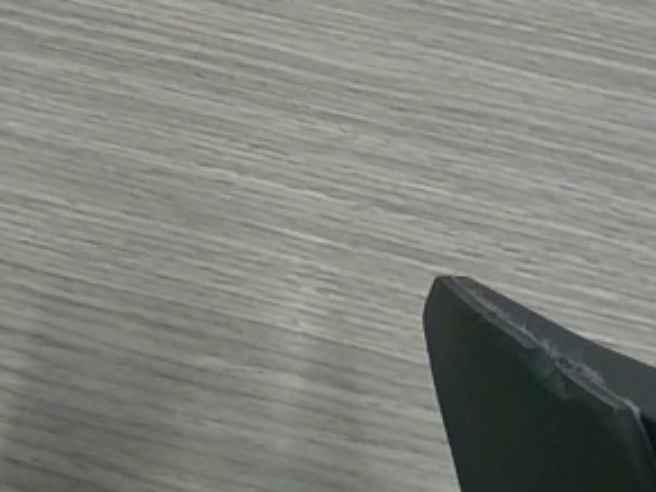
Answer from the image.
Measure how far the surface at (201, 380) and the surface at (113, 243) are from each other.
4.0 cm

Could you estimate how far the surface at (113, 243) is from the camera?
21.1 cm

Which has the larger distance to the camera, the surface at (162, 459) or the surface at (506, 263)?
The surface at (506, 263)

